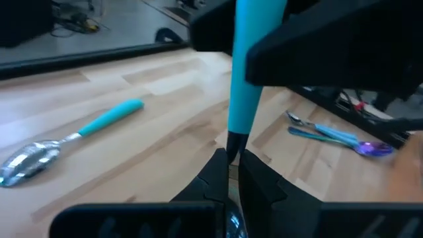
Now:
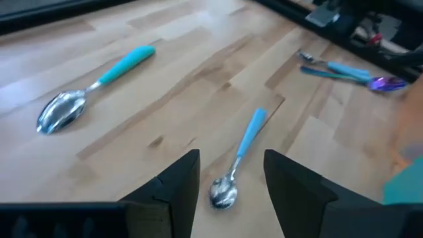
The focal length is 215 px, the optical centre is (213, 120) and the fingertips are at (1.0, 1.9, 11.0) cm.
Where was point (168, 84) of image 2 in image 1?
[152, 139]
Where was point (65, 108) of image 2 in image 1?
[35, 158]
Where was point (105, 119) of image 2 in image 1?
[79, 171]
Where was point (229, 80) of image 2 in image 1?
[215, 137]
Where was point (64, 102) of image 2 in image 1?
[36, 152]
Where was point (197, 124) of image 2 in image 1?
[177, 183]
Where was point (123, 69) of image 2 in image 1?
[107, 121]
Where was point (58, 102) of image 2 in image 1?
[30, 151]
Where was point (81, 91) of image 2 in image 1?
[56, 142]
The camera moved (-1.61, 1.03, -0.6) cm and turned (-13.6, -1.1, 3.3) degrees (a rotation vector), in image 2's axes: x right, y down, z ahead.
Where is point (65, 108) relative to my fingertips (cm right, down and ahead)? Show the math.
Match in image 1: (35, 158)
Lens distortion: small
Without the rotation = (35, 158) rotated by (13.6, 1.1, -3.3) degrees = (46, 116)
Shift in x = 46 − 65 = -19 px
Pixels from centre = 46 − 213 = -167 px
Depth = (focal length × move right − pixels from centre × move ahead) ÷ shift = (215 × (-1.61) − (-167) × (-0.6)) ÷ (-19) = (-346.15 − 100.2) ÷ (-19) = -446.35 ÷ (-19) = 23.5 cm
Right of the camera ≈ -16.4 cm
Down from the camera ≈ -1.4 cm
Offset = (right, down, depth) − fingertips = (-16.4, -1.4, 23.5) − (1.0, 1.9, 11.0) = (-17.4, -3.3, 12.5) cm
If I closed now, would that point be between the fingertips? no
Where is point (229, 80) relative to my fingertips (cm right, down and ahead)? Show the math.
Match in image 1: (215, 137)
Lens distortion: small
Without the rotation = (215, 137) rotated by (13.6, 1.1, -3.3) degrees = (219, 85)
Shift in x = 219 − 229 = -10 px
Pixels from centre = 219 − 213 = 6 px
Depth = (focal length × move right − pixels from centre × move ahead) ÷ shift = (215 × (-1.61) − 6 × (-0.6)) ÷ (-10) = (-346.15 − (-3.6)) ÷ (-10) = -342.55 ÷ (-10) = 34.3 cm
Right of the camera = (x − centre x) × depth ÷ focal length = (229 − 213) × 34.3 ÷ 215 = 2.6 cm
Down from the camera = (y − centre y) × depth ÷ focal length = (80 − 120) × 34.3 ÷ 215 = -6.4 cm
Offset = (right, down, depth) − fingertips = (2.6, -6.4, 34.3) − (1.0, 1.9, 11.0) = (1.6, -8.3, 23.3) cm
If I closed now, would that point be between the fingertips? no
